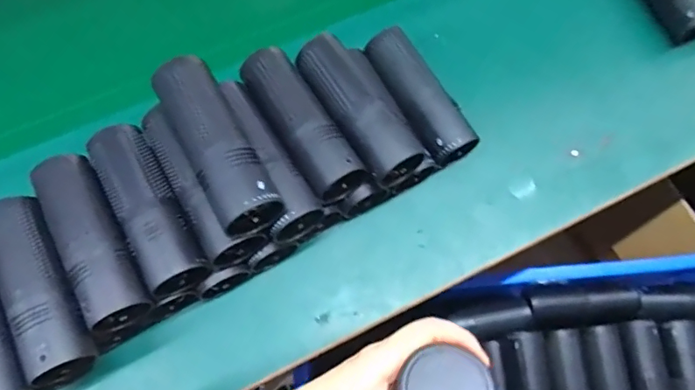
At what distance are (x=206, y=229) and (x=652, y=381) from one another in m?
0.640

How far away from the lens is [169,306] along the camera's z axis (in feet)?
1.634

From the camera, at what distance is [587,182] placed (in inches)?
22.63

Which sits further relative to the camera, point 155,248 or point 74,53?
point 74,53

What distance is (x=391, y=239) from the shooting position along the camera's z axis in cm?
55.2

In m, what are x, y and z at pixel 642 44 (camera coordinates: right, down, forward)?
(0.378, -0.193, 0.659)

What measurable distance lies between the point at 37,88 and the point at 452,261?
1.994ft

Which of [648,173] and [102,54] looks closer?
[648,173]

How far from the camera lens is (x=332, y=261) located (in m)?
0.548

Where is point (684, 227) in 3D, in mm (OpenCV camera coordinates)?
(591, 58, 901)

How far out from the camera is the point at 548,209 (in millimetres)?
560

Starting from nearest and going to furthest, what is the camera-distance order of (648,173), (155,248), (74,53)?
(155,248)
(648,173)
(74,53)

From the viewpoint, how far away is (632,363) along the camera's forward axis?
0.712 m

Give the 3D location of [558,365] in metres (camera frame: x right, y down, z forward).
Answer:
(0.290, 0.233, 0.704)

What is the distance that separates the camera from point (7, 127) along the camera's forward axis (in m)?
0.707

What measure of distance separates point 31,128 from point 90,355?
0.420 meters

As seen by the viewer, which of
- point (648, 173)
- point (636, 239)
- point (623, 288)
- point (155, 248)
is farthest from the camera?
point (636, 239)

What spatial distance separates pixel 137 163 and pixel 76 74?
0.346 meters

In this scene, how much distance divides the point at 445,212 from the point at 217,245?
250 millimetres

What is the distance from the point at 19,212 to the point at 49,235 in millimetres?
36

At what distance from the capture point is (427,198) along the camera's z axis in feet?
1.871

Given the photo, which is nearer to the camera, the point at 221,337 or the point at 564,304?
the point at 221,337

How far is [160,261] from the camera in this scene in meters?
0.440
